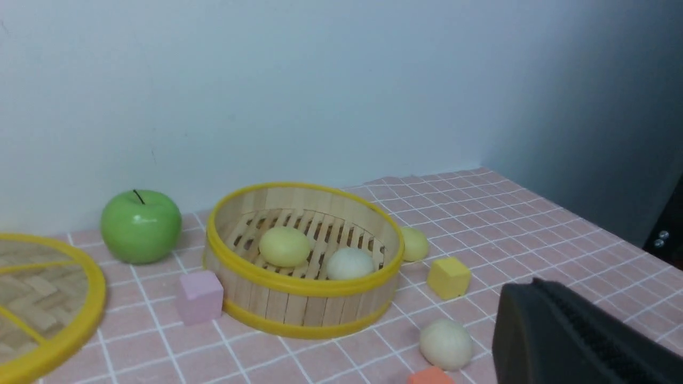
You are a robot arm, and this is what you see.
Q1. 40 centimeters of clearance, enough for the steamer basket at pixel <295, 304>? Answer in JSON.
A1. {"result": true}

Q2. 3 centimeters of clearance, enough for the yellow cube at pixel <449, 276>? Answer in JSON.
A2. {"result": false}

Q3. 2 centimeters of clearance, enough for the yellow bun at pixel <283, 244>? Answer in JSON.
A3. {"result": false}

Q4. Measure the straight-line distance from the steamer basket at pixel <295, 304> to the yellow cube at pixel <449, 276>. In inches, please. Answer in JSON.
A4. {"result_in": 8.0}

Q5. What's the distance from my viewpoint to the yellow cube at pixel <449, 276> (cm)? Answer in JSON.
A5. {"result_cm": 55.9}

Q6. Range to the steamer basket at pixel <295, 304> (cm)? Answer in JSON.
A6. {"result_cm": 44.5}

